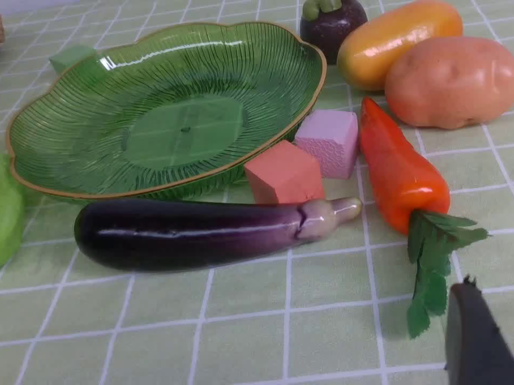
To back away from the eggplant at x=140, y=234, should the gripper move toward the left or right side of the image?
right
To protect a centred gripper from the eggplant, on which side should a bumper pad go, right or left?
left
